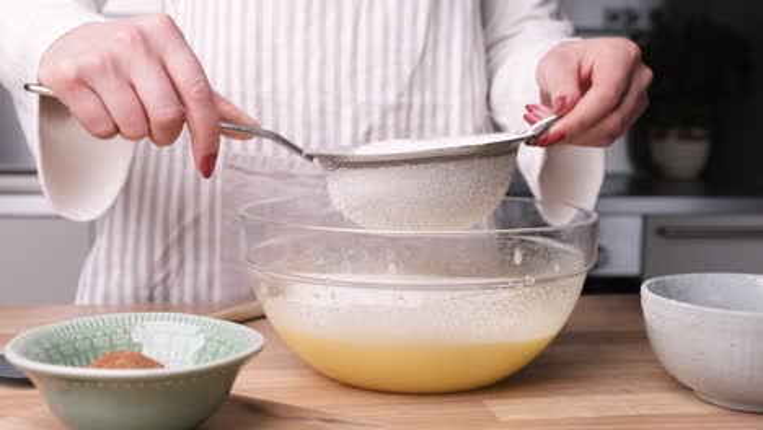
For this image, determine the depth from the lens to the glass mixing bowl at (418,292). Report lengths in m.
0.962
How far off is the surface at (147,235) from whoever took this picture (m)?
1.360
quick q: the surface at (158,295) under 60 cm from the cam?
no
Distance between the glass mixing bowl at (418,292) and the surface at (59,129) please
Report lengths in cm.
39.6
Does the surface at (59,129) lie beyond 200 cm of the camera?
no
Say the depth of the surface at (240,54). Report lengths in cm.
137.4
